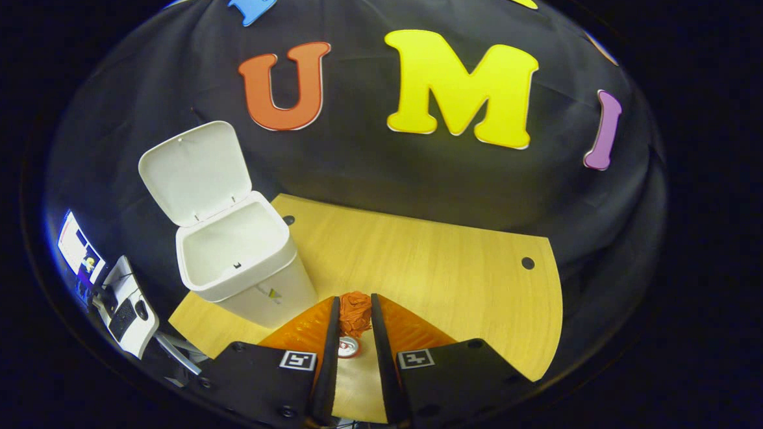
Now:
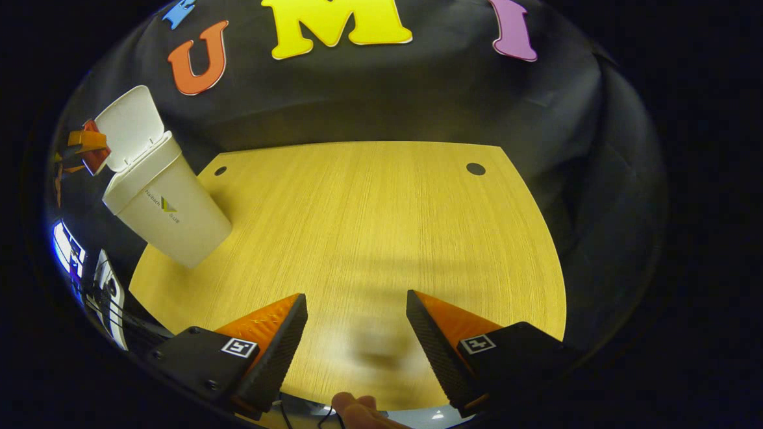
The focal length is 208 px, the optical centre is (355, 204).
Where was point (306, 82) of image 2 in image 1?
[413, 160]
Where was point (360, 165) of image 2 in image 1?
[440, 251]
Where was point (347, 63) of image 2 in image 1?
[460, 154]
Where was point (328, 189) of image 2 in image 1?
[414, 274]
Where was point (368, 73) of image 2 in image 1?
[475, 168]
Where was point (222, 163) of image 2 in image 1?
[288, 209]
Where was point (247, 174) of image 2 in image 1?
[323, 235]
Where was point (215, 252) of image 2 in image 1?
hidden
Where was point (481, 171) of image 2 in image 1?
[531, 265]
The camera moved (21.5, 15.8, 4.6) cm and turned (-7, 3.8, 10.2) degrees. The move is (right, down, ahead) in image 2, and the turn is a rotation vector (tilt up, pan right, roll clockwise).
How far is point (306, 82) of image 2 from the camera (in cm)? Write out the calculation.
Same point in image 1: (413, 160)
Lens distortion: too large to triangulate
Estimated depth ≈ 45.2 cm
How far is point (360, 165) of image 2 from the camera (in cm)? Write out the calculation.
Same point in image 1: (440, 251)
Lens distortion: too large to triangulate
Estimated depth ≈ 54.3 cm
